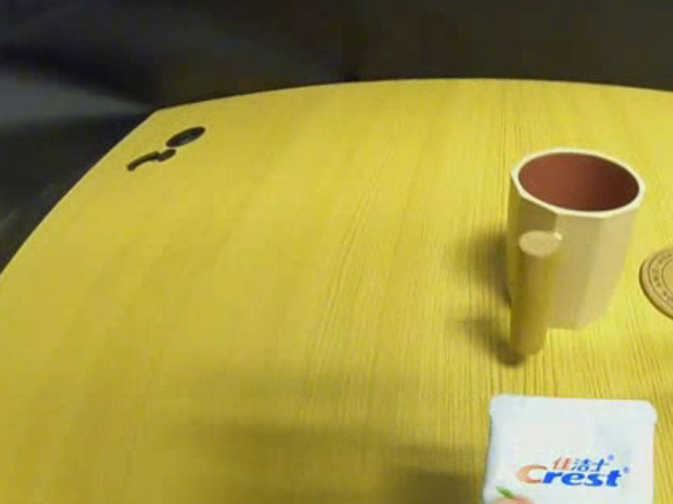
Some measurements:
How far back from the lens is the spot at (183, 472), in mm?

283

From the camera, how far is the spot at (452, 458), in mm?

248

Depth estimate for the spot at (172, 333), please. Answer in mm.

378

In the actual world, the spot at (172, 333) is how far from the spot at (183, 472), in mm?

125

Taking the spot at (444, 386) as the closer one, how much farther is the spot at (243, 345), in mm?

64

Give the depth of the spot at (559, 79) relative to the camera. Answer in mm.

601

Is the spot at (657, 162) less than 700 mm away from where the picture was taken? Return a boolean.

True

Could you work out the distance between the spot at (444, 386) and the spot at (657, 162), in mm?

347

